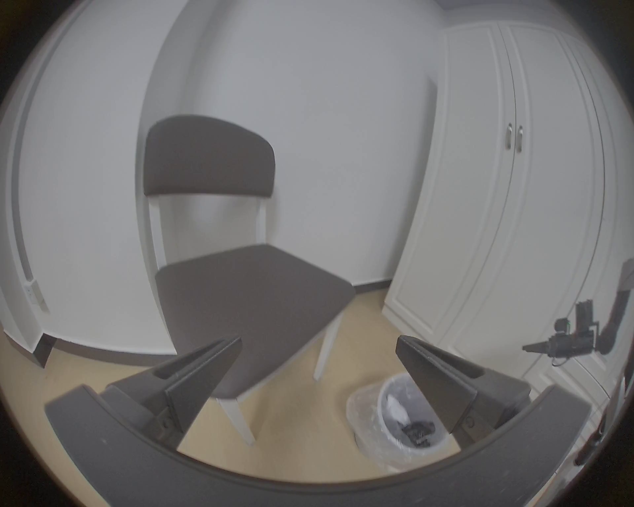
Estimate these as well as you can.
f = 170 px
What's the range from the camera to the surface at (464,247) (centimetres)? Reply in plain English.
That's 57.4 cm.

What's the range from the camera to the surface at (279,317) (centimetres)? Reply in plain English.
That's 28.4 cm.

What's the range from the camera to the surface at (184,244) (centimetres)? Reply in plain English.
That's 58.0 cm.

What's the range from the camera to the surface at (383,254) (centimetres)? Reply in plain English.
That's 111.3 cm.

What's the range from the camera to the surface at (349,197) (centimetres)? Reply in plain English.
That's 82.4 cm.

